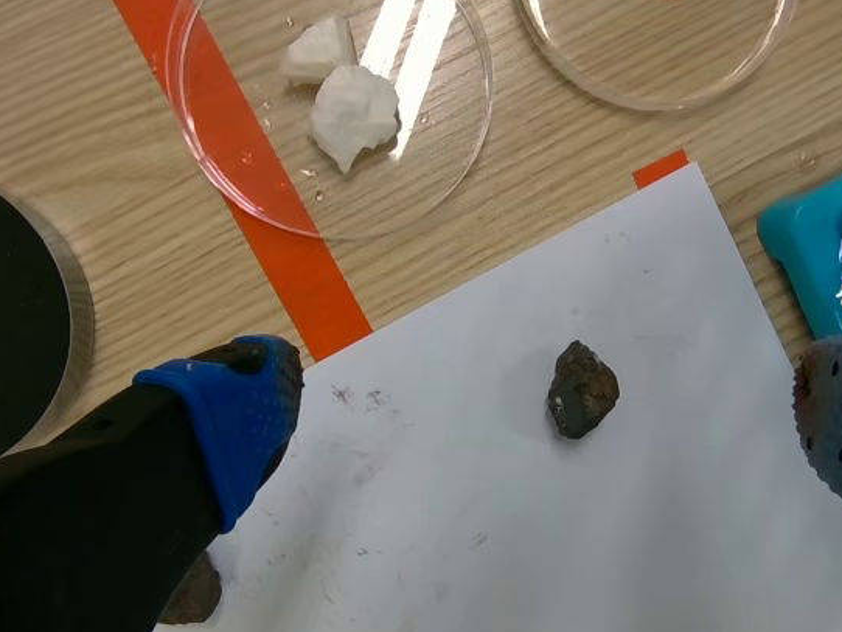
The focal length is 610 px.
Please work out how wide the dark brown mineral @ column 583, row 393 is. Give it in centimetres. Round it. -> 2
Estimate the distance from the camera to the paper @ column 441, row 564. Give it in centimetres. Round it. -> 20
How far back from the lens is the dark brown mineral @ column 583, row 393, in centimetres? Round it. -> 18
